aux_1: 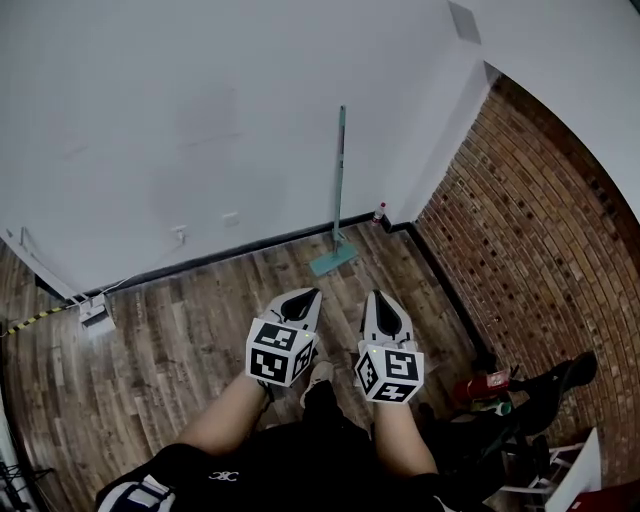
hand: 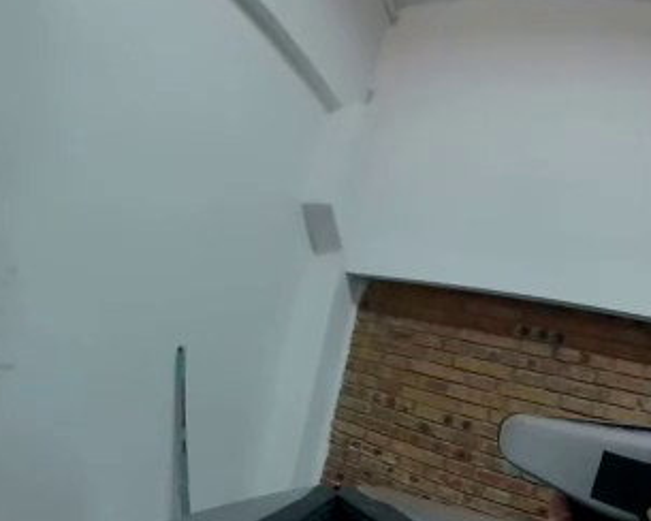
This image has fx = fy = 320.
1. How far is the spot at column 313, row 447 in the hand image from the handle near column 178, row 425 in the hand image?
60.3cm.
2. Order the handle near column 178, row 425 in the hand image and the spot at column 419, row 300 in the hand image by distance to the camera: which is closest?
The handle near column 178, row 425 in the hand image.
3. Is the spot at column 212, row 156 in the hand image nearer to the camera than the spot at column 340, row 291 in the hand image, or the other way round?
The spot at column 212, row 156 in the hand image.
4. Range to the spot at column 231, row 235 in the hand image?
101.1cm.
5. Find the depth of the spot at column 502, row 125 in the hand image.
118.9cm.
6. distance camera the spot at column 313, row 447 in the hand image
119.0cm.
